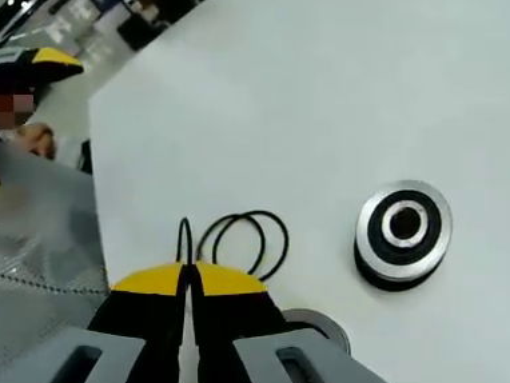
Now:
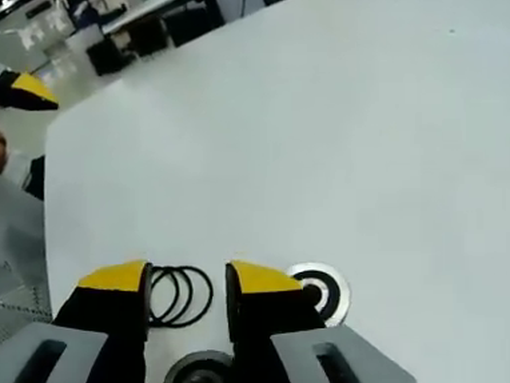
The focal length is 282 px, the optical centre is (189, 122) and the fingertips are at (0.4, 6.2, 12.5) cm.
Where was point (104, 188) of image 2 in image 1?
[154, 149]
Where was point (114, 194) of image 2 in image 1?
[165, 153]
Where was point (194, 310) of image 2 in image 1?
[270, 259]
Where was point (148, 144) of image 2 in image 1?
[191, 95]
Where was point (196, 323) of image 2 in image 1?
[275, 275]
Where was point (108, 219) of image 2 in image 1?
[163, 180]
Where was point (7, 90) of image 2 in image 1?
[29, 66]
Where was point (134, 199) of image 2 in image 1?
[187, 153]
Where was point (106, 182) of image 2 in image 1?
[154, 142]
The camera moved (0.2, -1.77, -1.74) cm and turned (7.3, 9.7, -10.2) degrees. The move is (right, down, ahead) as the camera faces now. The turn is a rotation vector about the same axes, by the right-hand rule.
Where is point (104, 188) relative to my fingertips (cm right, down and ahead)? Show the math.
Same point in image 1: (154, 149)
Lens distortion: too large to triangulate
Depth ≈ 27.2 cm
Right of the camera ≈ -8.6 cm
Down from the camera ≈ 6.8 cm
Offset = (right, down, depth) − fingertips = (-8.6, 6.8, 27.2) − (0.4, 6.2, 12.5) = (-9.0, 0.6, 14.7) cm
If I closed now, would that point be between the fingertips? no
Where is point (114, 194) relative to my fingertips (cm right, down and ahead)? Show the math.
Same point in image 1: (165, 153)
Lens distortion: too large to triangulate
Depth ≈ 26.0 cm
Right of the camera ≈ -7.3 cm
Down from the camera ≈ 6.9 cm
Offset = (right, down, depth) − fingertips = (-7.3, 6.9, 26.0) − (0.4, 6.2, 12.5) = (-7.7, 0.7, 13.5) cm
If I closed now, would that point be between the fingertips? no
